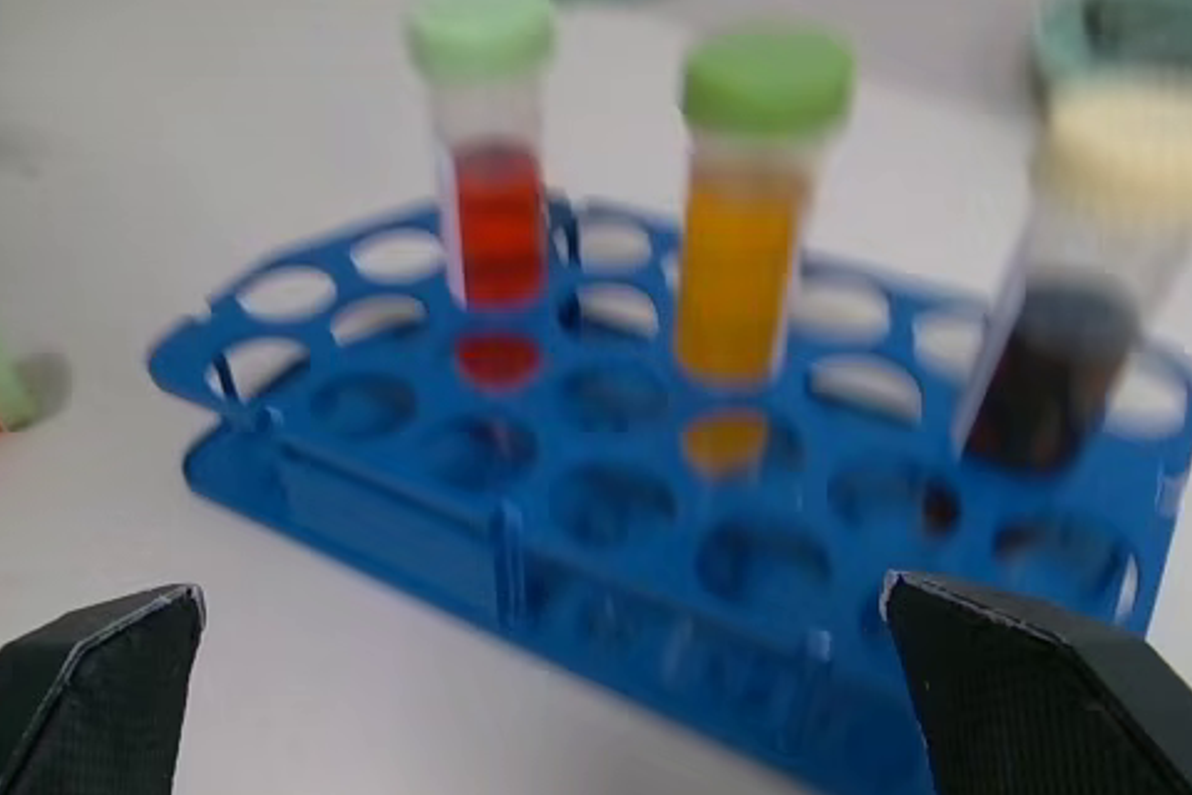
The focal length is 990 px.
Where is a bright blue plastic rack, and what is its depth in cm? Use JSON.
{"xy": [545, 508], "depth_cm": 22.0}
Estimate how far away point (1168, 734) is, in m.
0.07
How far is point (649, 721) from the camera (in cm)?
24.4
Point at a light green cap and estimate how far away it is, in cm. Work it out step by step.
Pixel: (487, 23)
Endpoints: (408, 27), (555, 27)
Size in pixels = 555 - 408 = 147 px
Actual size ≈ 3.5 cm
Distance from the camera = focal length * actual size / size in pixels = 990 * 3.5 / 147 = 23.6 cm
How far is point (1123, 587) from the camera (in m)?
0.20
